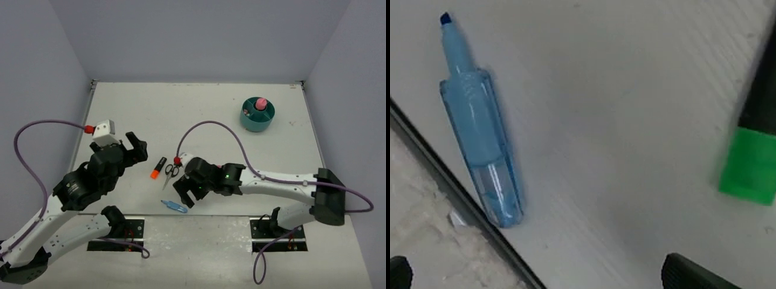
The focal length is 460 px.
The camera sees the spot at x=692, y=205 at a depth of 23.8 centimetres.
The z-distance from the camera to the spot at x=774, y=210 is 23.4 centimetres.
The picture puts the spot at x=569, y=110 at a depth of 23.8 centimetres.
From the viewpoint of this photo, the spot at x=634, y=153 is 23.7 centimetres away.
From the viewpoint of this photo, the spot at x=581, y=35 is 23.3 centimetres away.
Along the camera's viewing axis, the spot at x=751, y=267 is 23.9 centimetres out.
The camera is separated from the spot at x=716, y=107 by 23.0 centimetres.
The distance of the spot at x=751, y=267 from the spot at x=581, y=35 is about 14.5 centimetres.
